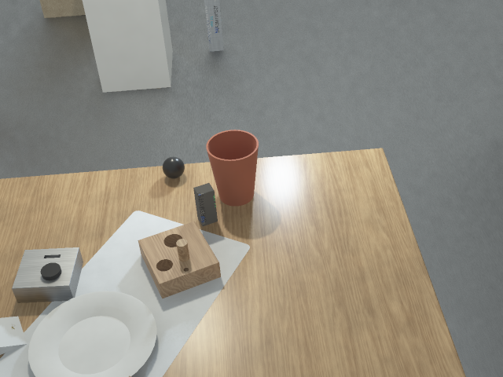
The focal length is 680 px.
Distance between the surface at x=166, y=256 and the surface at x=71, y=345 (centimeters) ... 19
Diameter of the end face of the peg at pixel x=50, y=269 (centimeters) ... 3
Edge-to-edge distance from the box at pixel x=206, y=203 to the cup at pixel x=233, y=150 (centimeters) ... 2
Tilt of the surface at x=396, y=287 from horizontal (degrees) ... 0
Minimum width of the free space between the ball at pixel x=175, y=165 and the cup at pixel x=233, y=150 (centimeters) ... 7
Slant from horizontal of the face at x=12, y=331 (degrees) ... 24
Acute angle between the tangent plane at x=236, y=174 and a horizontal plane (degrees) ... 83
